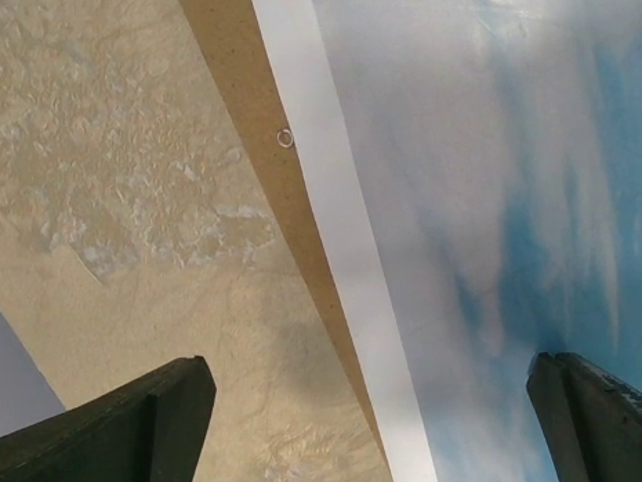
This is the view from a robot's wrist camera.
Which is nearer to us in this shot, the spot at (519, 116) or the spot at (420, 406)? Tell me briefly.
The spot at (519, 116), by the look of it.
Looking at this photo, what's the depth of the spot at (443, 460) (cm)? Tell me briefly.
That's 17.1 centimetres.
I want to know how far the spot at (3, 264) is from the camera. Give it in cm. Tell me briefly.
It's 21.9 centimetres away.
